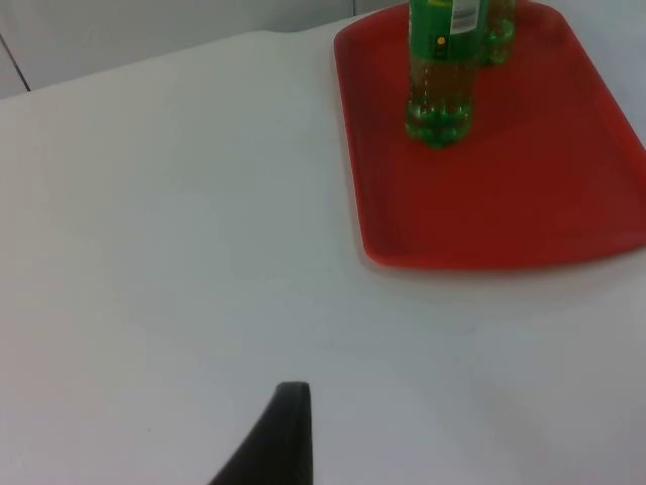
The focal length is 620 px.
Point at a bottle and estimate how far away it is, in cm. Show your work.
Pixel: (447, 27)
Edges: (409, 72), (474, 74)
Size in pixels = √((474 - 409)² + (74 - 72)²) = 65 px
True size ≈ 5.5 cm
Distance = focal length · true size / size in pixels = 620 · 5.5 / 65 = 52.5 cm
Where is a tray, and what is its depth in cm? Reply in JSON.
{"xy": [543, 184], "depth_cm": 54.4}
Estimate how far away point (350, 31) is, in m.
0.689
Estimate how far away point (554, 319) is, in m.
0.458
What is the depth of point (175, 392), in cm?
43.8
